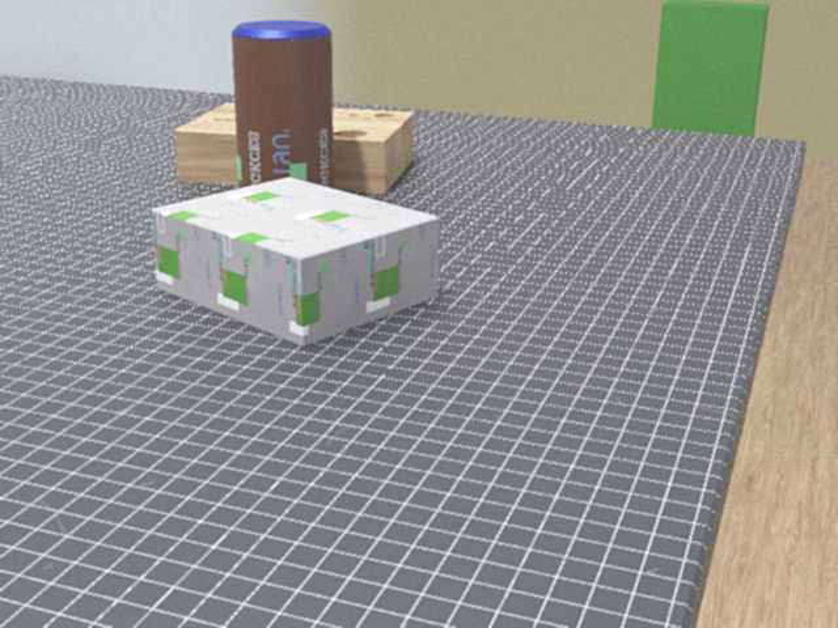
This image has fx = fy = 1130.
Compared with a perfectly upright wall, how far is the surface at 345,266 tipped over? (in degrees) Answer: Approx. 0°
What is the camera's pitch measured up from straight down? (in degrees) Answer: Approx. 69°
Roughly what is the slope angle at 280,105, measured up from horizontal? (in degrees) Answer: Approx. 90°
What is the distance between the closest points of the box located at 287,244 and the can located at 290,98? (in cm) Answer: Approx. 7 cm
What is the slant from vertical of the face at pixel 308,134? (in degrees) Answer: Approx. 0°
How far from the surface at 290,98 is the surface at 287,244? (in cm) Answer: Approx. 21 cm
